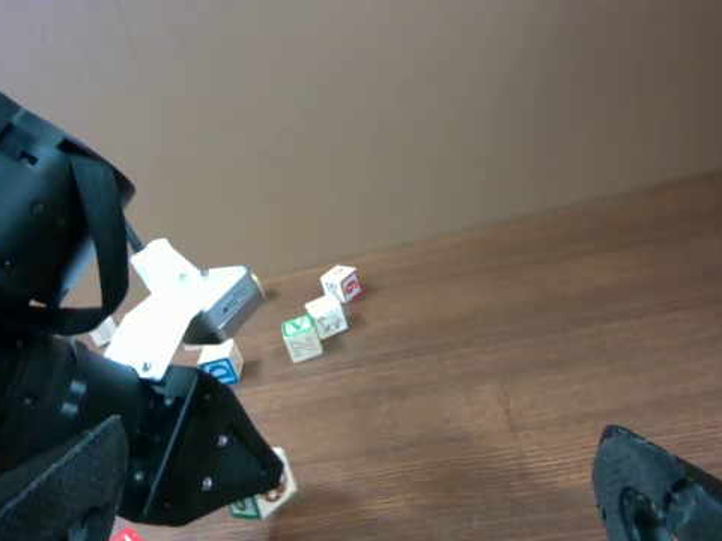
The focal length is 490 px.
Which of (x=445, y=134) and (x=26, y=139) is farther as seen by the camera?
(x=445, y=134)

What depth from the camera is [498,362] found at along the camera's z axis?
384mm

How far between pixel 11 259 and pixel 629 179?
63.5cm

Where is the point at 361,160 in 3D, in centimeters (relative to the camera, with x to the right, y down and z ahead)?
(0.1, -13.3, 58.7)

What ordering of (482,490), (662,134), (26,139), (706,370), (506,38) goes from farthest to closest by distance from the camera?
(662,134)
(506,38)
(706,370)
(482,490)
(26,139)

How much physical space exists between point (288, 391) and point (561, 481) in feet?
0.753

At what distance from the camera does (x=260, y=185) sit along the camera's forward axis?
600mm

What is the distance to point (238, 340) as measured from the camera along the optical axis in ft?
1.716

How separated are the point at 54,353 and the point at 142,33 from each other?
451 mm

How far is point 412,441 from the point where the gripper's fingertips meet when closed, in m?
0.258

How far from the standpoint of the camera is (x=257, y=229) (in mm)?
626

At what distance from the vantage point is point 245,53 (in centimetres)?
53.2

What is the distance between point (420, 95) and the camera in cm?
55.4

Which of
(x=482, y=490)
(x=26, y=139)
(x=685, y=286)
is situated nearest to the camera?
(x=26, y=139)

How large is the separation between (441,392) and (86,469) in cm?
31.5

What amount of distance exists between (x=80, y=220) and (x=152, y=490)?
11.1 cm

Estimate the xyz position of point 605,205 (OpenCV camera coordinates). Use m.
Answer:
(0.297, -0.079, 0.589)

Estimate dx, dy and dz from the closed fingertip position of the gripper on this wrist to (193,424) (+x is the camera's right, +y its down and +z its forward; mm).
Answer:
(-73, 33, 119)

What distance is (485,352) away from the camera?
15.75 inches

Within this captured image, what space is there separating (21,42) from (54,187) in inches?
19.25

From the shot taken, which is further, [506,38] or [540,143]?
[540,143]

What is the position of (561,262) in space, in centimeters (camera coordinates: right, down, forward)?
(20.5, -0.8, 49.6)

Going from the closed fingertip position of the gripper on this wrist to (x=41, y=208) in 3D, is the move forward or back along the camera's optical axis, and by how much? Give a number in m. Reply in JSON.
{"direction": "forward", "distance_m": 0.076}

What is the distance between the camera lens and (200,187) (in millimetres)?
600

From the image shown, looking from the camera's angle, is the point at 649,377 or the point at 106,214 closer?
the point at 106,214

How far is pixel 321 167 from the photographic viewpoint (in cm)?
59.0

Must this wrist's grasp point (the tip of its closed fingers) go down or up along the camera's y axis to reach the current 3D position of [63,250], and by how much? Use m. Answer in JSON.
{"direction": "up", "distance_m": 0.042}
